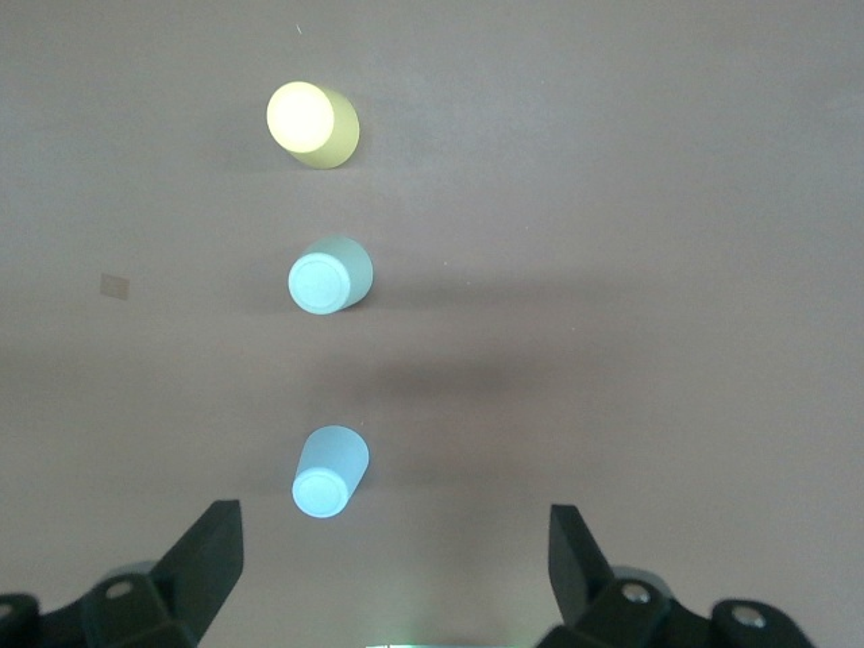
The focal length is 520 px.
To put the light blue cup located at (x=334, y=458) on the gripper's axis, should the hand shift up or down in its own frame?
Move down.

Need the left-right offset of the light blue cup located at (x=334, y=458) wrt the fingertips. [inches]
Something like 3.5 in to the left.

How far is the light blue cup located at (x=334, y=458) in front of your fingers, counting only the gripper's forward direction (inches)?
14.0 in in the pointing direction.

